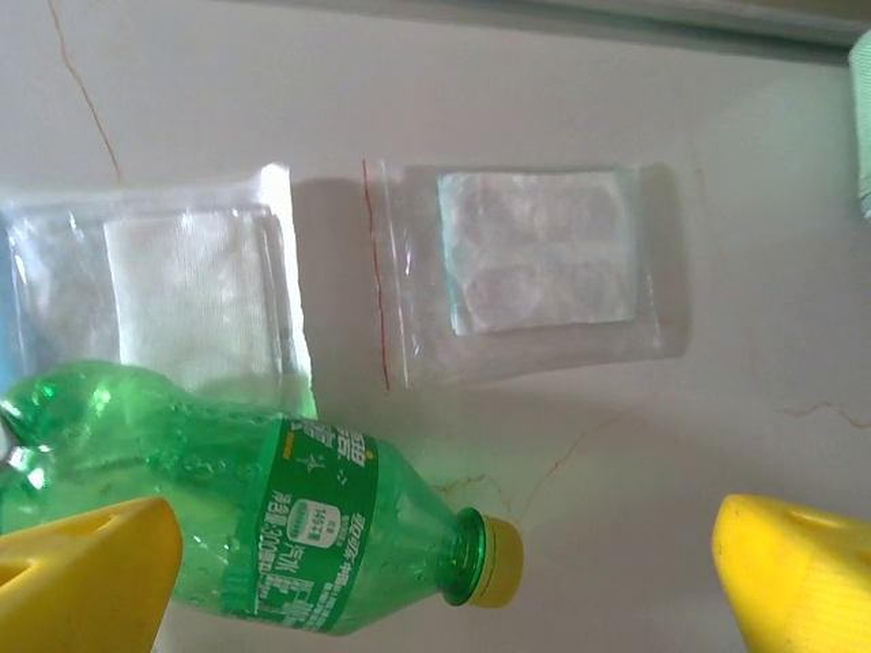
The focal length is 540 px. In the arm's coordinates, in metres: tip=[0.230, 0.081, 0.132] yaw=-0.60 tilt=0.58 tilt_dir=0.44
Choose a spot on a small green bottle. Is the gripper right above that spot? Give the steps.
Small green bottle: at (259, 524)
Where the gripper would land: (371, 453)
Gap right in the image ≈ -0.032 m
Gap up in the image ≈ -0.013 m
Image right, in the arm's axes = (cos(yaw), sin(yaw)) = (cos(-0.60), sin(-0.60)) = (0.825, -0.565)
Image up, in the arm's axes = (-sin(yaw), cos(yaw)) = (0.565, 0.825)
Move = gap right × image right + gap up × image up = -0.032 × (0.825, -0.565) + (-0.013) × (0.565, 0.825) = (-0.034, 0.007) m
Target = tip + move = (0.230, 0.081) + (-0.034, 0.007) = (0.196, 0.088) m
Length of the move = √((-0.034)² + 0.007²) = 0.035 m
Lined up (within 0.02 m)? 0.035 ≥ 0.02, so no
